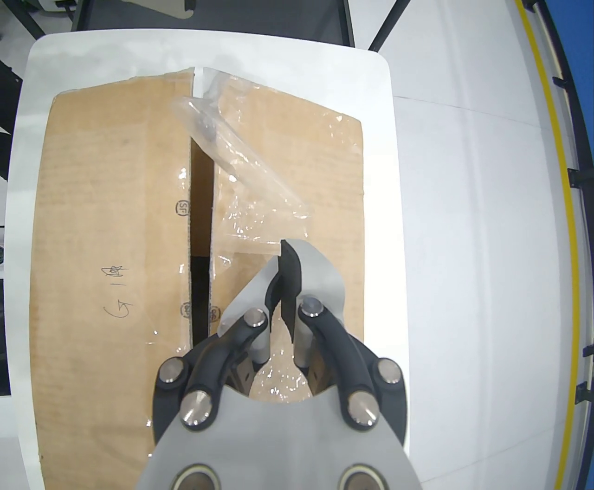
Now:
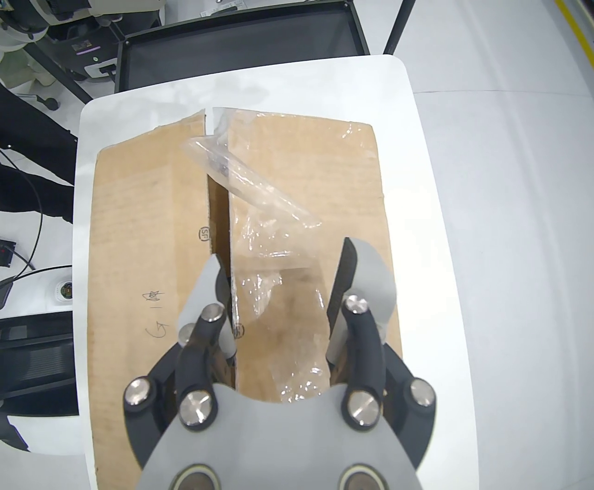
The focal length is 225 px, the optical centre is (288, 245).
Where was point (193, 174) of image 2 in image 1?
[173, 139]
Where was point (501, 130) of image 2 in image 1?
[458, 145]
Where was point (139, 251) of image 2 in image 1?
[99, 218]
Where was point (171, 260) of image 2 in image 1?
[139, 232]
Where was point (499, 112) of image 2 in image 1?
[459, 127]
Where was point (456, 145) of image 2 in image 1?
[418, 152]
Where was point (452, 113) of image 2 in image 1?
[418, 122]
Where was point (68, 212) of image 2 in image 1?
out of view
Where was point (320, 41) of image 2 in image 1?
[309, 22]
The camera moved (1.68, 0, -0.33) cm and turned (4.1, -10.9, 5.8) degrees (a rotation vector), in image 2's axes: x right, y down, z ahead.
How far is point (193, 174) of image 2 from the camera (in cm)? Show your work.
Same point in image 1: (173, 139)
Lens distortion: small
With the camera's turn undone = (173, 139) rotated by (-4.1, 10.9, -5.8) degrees = (217, 174)
Disparity in x = 217 - 193 = 24 px
Pixels from centre = 217 - 288 = -71 px
Depth = (focal length · move right - pixels from centre · move ahead) / disparity = (225 · 1.68 - (-71) · (-0.33)) / 24 = (378 - 23.43) / 24 = 354.57 / 24 = 14.8 cm
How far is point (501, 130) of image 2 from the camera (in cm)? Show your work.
Same point in image 1: (458, 145)
Lens distortion: too large to triangulate
Depth ≈ 100.5 cm
